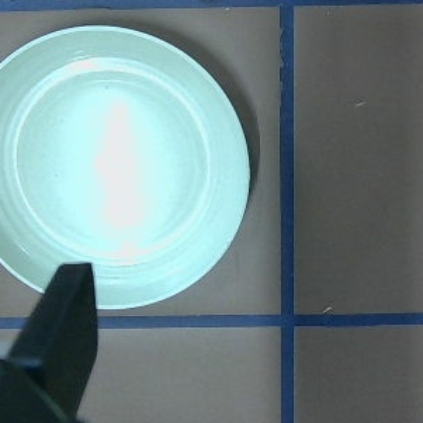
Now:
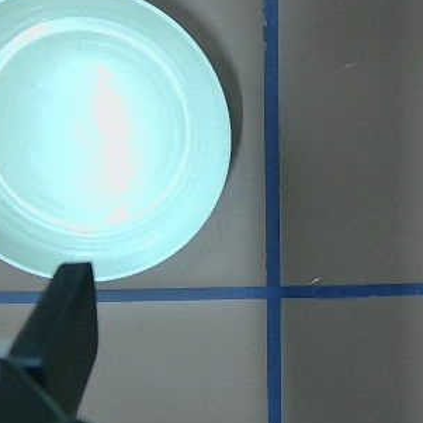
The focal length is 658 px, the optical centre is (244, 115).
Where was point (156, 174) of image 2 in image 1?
[177, 206]
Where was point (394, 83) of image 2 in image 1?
[402, 121]
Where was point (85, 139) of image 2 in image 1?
[110, 172]
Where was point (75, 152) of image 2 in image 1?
[100, 184]
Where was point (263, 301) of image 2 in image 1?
[277, 329]
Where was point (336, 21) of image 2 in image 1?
[348, 63]
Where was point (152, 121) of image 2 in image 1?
[174, 156]
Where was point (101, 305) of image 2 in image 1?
[122, 331]
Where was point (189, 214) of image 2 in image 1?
[208, 244]
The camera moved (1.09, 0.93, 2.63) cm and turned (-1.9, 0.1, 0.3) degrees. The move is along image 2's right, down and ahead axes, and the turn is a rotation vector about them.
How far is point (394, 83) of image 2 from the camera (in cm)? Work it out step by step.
Same point in image 1: (402, 121)
Lens distortion: small
With the camera's turn undone = (402, 121) rotated by (1.9, -0.1, -0.3) degrees = (401, 98)
Parallax in y = 98 - 83 = 15 px
Pixels from centre = 98 - 115 = -17 px
Depth = (focal length * move down - pixels from centre * move ahead) / parallax = (658 * 0.93 - (-17) * 2.63) / 15 = (611.94 - (-44.71)) / 15 = 656.65 / 15 = 43.8 cm
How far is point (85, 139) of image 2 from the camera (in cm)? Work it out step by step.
Same point in image 1: (110, 172)
Lens distortion: small
With the camera's turn undone = (110, 172) rotated by (1.9, -0.1, -0.3) degrees = (109, 151)
Parallax in x = 109 - 85 = 24 px
Pixels from centre = 109 - 244 = -135 px
Depth = (focal length * move right - pixels from centre * move ahead) / parallax = (658 * 1.09 - (-135) * 2.63) / 24 = (717.22 - (-355.05)) / 24 = 1072.27 / 24 = 44.7 cm
